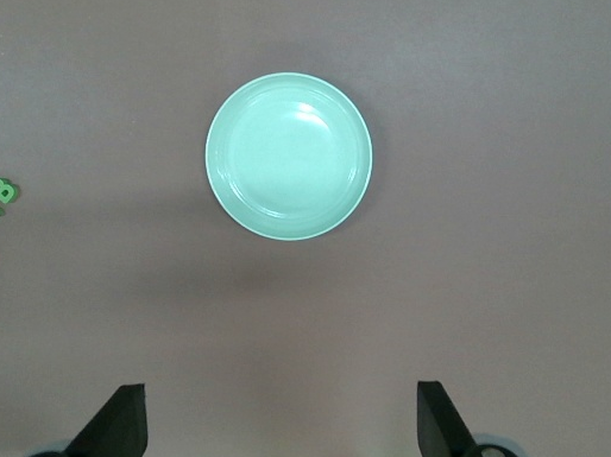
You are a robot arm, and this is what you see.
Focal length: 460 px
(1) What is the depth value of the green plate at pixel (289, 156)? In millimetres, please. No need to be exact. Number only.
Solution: 564
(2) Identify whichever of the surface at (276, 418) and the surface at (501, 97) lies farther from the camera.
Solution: surface at (276, 418)
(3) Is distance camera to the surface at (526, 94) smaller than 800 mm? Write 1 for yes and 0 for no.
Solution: 1
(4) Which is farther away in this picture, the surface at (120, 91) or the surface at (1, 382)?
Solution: surface at (1, 382)
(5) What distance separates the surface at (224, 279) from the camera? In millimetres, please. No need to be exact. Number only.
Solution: 608
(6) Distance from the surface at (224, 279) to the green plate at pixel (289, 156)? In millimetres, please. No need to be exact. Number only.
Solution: 184
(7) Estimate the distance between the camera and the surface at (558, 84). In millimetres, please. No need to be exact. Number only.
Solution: 530
